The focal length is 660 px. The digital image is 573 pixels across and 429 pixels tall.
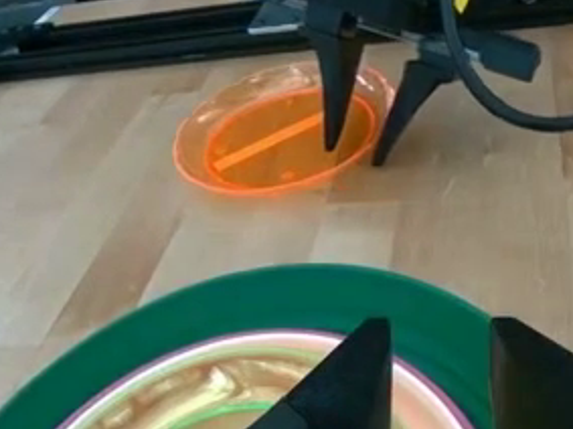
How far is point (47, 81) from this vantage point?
0.666 metres

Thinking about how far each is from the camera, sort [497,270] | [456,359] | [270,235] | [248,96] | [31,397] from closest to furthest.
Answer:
[456,359]
[31,397]
[497,270]
[270,235]
[248,96]

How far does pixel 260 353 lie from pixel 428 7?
189mm

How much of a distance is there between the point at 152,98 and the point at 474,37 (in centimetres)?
30.8

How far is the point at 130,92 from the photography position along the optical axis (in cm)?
60.1

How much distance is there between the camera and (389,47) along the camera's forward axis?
0.541 m

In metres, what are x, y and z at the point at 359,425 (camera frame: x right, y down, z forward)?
(0.008, 0.022, 0.067)

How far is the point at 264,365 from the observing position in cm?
27.7

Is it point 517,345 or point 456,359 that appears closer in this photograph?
point 517,345

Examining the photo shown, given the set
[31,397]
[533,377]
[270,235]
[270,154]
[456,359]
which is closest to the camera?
[533,377]

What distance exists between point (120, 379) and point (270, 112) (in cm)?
27.3

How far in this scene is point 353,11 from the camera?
1.104 ft

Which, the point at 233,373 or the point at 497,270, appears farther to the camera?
the point at 497,270

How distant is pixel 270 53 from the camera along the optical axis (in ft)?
1.903

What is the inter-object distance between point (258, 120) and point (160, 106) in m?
0.104

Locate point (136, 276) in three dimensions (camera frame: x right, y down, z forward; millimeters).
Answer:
(-88, 37, 406)

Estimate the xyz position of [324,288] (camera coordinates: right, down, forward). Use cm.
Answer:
(1.8, 3.4, 29.7)

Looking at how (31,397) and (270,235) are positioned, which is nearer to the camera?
(31,397)

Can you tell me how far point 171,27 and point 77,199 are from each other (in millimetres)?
233

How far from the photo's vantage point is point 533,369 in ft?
0.262

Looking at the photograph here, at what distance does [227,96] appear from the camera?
54.2 centimetres

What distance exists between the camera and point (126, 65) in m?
0.639

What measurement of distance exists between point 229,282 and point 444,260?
11.6 cm
